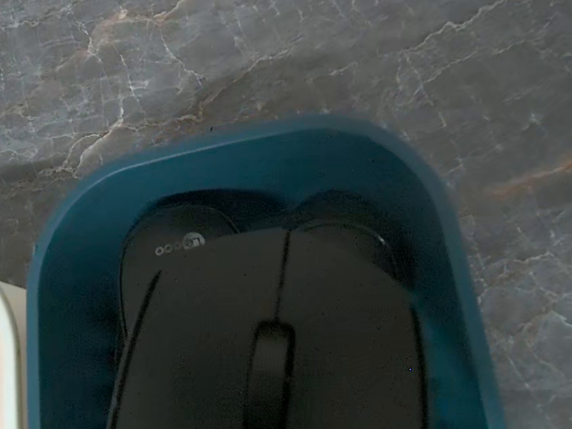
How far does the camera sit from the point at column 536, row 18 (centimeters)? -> Its depth is about 24.6 cm.
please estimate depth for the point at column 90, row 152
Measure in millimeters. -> 258 mm, roughly.
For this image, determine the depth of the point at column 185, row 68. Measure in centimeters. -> Depth: 26.3 cm.
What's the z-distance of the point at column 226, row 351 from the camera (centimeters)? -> Around 7.6 cm.
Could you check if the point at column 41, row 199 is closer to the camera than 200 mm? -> Nope
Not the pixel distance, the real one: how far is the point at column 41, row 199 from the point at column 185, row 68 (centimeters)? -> I get 10.8 cm.
